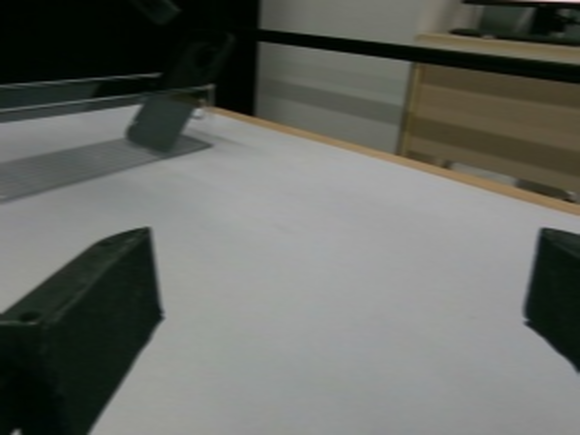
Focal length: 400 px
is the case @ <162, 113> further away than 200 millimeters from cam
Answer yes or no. yes
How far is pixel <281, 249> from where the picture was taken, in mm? About 286 millimeters from the camera.
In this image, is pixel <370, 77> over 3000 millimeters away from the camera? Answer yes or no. no
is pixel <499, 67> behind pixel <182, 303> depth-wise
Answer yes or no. yes
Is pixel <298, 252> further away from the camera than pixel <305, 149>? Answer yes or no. no
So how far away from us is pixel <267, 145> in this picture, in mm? The depth is 506 millimeters.
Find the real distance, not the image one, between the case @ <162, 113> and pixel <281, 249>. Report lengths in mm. My estimate is 227 millimeters.
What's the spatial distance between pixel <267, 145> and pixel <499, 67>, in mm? ~782 millimeters
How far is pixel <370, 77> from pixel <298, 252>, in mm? About 1377 millimeters, straight-line.
